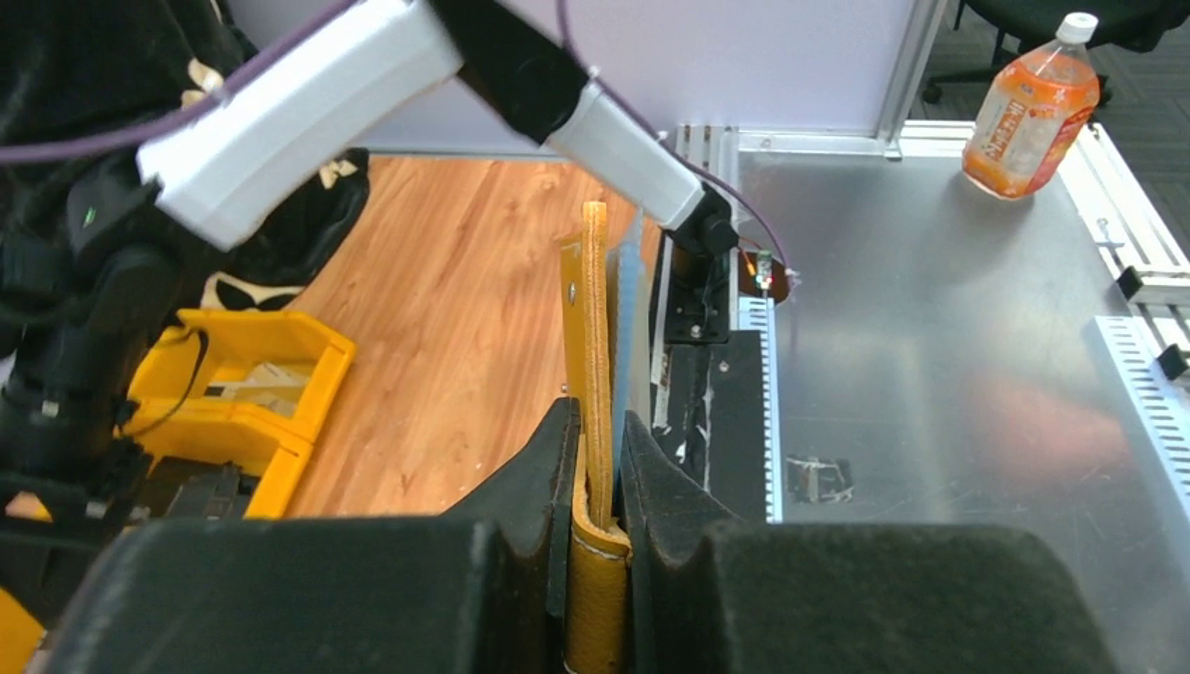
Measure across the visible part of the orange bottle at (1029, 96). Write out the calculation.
Physical size ≈ 10.7 cm
Edge pixels: (997, 76), (1080, 128)
Size in pixels = √((1080 - 997)² + (128 - 76)²) = 98 px
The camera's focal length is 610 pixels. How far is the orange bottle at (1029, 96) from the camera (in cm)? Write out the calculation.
Distance = focal length × physical size / size in pixels = 610 × 10.7 / 98 = 66.6 cm
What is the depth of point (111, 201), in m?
0.32
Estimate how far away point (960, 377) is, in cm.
60.6
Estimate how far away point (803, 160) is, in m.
0.84
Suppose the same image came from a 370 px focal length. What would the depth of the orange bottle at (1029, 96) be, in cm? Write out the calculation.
Distance = focal length × physical size / size in pixels = 370 × 10.7 / 98 = 40.4 cm
